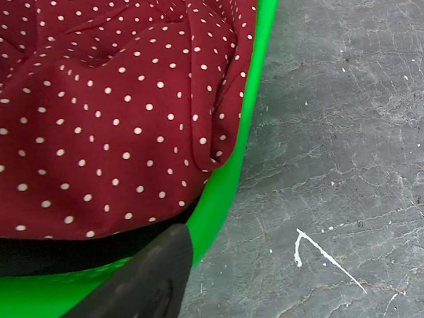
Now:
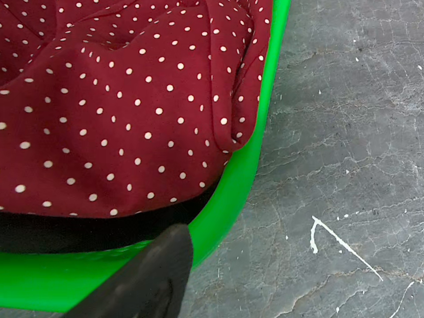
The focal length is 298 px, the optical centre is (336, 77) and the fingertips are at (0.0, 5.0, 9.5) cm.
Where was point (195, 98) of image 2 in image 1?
[174, 117]
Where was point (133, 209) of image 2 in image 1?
[110, 230]
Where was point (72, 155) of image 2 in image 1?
[47, 177]
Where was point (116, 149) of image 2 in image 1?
[94, 170]
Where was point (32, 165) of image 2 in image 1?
[6, 189]
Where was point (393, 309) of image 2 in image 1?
out of view
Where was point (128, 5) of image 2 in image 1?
[112, 17]
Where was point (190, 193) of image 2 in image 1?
[170, 212]
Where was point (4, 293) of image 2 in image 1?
out of view
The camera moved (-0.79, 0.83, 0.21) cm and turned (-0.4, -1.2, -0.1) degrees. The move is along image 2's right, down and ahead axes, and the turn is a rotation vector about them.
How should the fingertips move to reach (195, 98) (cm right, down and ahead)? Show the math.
Same point in image 1: (174, 117)
Lens distortion: small, but non-square pixels can throw off triangulation
Depth ≈ 16.5 cm
Right of the camera = (x − centre x) × depth ÷ focal length = (195 − 336) × 16.5 ÷ 298 = -7.8 cm
Down from the camera = (y − centre y) × depth ÷ focal length = (98 − 77) × 16.5 ÷ 298 = 1.2 cm
Offset = (right, down, depth) − fingertips = (-7.8, 1.2, 16.5) − (0.0, 5.0, 9.5) = (-7.8, -3.8, 7.0) cm
Between the fingers? no
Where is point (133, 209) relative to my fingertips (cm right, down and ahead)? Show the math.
Same point in image 1: (110, 230)
Lens distortion: small, but non-square pixels can throw off triangulation
Depth ≈ 14.9 cm
Right of the camera ≈ -10.2 cm
Down from the camera ≈ 6.2 cm
Offset = (right, down, depth) − fingertips = (-10.2, 6.2, 14.9) − (0.0, 5.0, 9.5) = (-10.2, 1.2, 5.4) cm
Between the fingers? no
